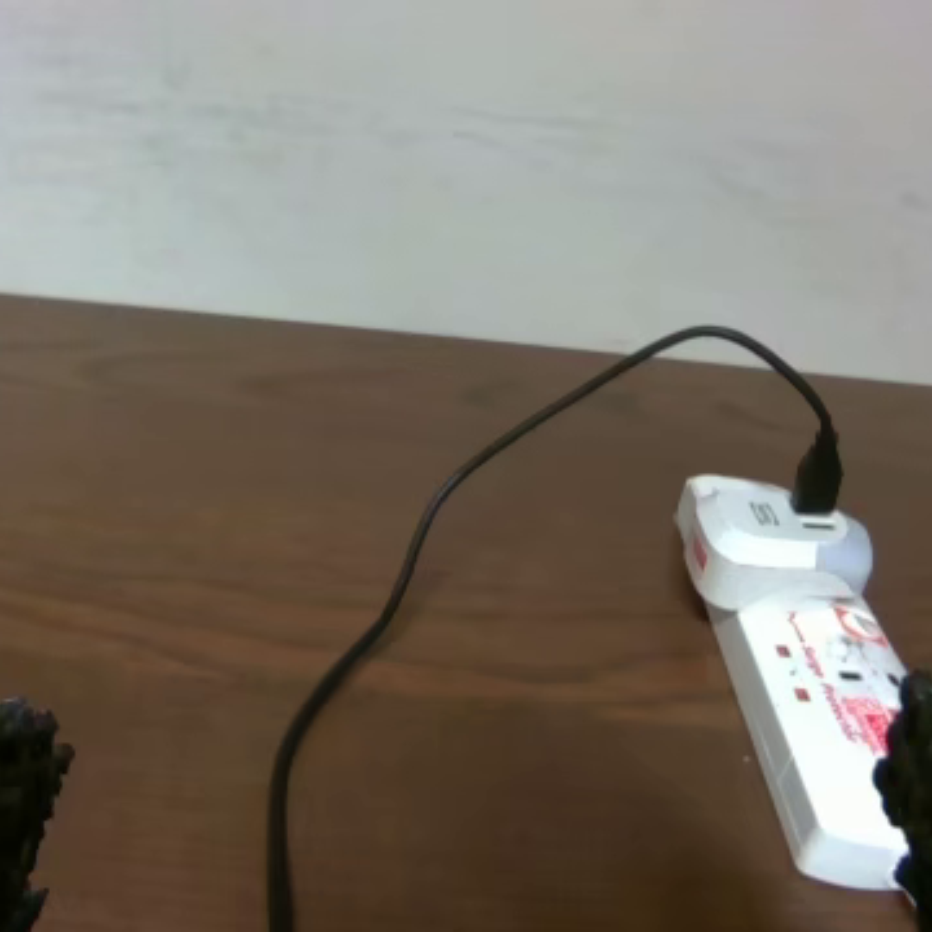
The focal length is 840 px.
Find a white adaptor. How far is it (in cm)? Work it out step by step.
Location: (777, 560)
Edges: (752, 481), (893, 868)
Span in the image = √((893 − 752)² + (868 − 481)²) = 412 px
True span ≈ 15.1 cm
Distance from the camera = focal length × true span ÷ span in the image = 840 × 15.1 ÷ 412 = 30.8 cm
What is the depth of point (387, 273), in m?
0.598
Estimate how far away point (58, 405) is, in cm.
48.3
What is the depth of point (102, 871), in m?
0.248
